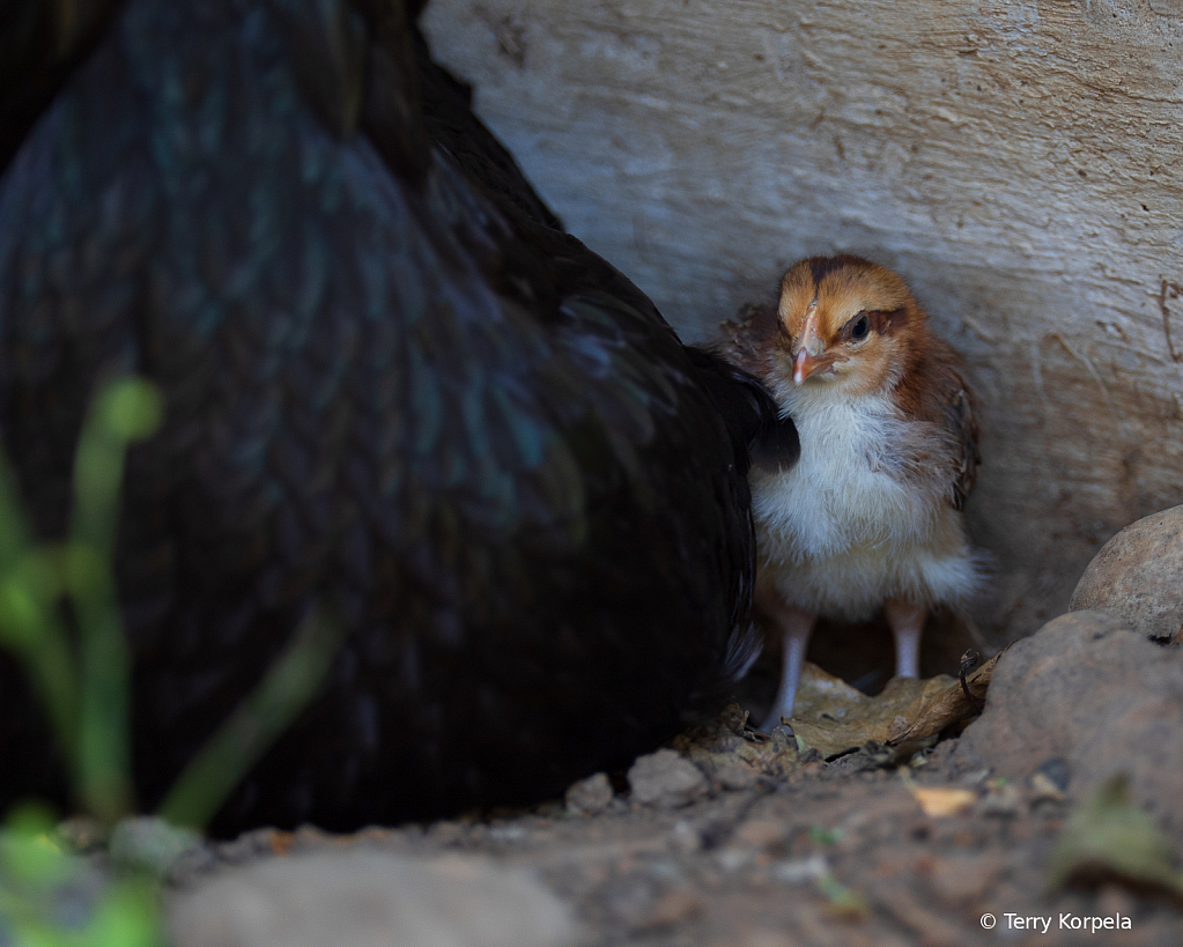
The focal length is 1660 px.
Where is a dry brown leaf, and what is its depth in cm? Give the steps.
Pixel: (881, 714)
Endpoints: (789, 720), (983, 696)
Size in pixels = √((983 - 789)² + (720 - 696)²) = 195 px
True size ≈ 5.0 cm
Depth = focal length · true size / size in pixels = 1660 · 5.0 / 195 = 42.6 cm
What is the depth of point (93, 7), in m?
0.293
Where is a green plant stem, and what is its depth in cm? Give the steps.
Pixel: (101, 594)
Endpoints: (101, 819), (111, 382)
Size in pixels = √((111 - 101)² + (819 - 382)²) = 437 px
True size ≈ 7.7 cm
Depth = focal length · true size / size in pixels = 1660 · 7.7 / 437 = 29.2 cm
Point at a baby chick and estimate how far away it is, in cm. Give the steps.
Pixel: (858, 463)
Endpoints: (855, 257), (901, 675)
Size in pixels = √((901 - 855)² + (675 - 257)²) = 421 px
True size ≈ 11.2 cm
Depth = focal length · true size / size in pixels = 1660 · 11.2 / 421 = 44.2 cm
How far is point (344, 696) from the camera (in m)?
0.306
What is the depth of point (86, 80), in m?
0.298
